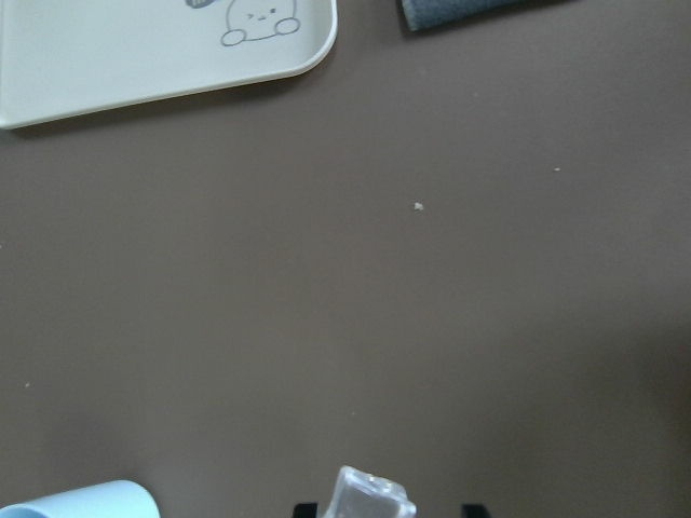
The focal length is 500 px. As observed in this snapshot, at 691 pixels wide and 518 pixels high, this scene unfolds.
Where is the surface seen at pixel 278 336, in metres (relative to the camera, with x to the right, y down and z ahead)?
(-0.045, 0.051, 0.324)

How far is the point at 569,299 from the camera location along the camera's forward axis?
0.929ft

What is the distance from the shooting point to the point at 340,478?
0.523 ft

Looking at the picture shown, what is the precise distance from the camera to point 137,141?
1.215 ft

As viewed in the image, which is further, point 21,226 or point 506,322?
point 21,226

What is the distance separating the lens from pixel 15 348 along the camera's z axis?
0.38 meters

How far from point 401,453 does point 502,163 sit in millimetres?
184

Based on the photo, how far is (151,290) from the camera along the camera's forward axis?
13.85 inches

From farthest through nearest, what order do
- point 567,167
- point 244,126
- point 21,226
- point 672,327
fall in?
1. point 21,226
2. point 244,126
3. point 567,167
4. point 672,327

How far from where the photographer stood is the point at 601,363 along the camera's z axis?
0.902 ft

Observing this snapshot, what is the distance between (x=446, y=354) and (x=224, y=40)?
268 millimetres

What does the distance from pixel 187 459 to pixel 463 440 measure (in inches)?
7.07

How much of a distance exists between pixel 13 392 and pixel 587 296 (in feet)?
1.32

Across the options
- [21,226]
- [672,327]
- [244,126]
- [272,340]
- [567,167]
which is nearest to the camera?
[672,327]

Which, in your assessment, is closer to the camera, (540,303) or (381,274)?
(540,303)

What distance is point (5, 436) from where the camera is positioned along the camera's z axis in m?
0.37

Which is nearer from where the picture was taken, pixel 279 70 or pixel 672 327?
pixel 672 327

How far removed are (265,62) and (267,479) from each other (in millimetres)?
279

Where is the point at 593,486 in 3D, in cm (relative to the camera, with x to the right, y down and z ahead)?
(13.3, 12.3, 26.8)

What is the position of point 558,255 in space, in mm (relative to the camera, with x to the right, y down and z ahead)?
(122, -1, 288)

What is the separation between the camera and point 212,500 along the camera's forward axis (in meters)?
0.32

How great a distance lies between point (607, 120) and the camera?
290 millimetres

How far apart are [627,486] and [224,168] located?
1.018ft
